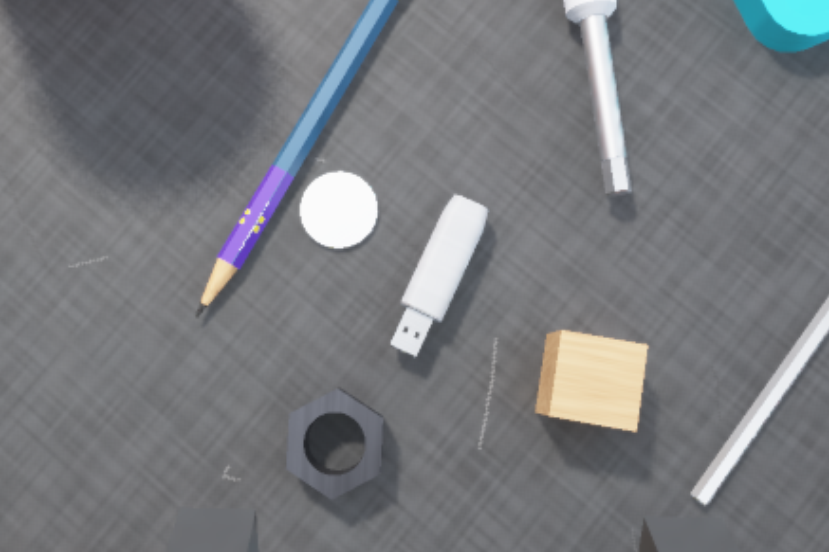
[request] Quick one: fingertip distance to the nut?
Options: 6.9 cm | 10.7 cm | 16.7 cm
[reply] 10.7 cm
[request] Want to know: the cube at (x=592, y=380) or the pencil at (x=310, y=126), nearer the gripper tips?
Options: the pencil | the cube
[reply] the cube
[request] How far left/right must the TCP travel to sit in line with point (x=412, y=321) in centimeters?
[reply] 0.2 cm to the left
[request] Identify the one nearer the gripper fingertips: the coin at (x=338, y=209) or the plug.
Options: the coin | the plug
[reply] the plug
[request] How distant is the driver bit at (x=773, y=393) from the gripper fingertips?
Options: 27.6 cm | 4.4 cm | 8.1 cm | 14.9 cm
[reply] 14.9 cm
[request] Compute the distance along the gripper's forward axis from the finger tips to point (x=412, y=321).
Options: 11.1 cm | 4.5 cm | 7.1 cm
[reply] 11.1 cm
